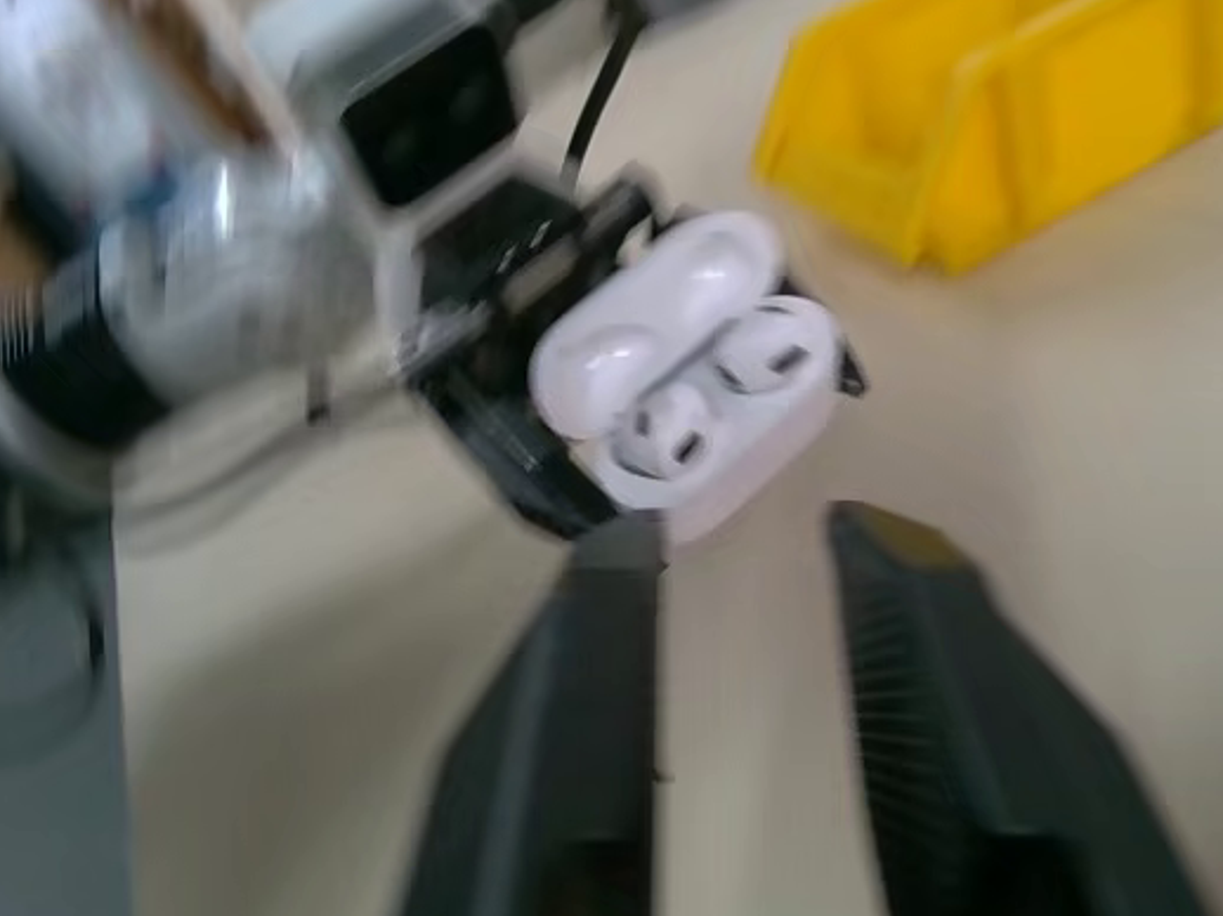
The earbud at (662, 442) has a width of 2.0 centimeters.
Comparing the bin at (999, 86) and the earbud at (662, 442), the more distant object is the bin.
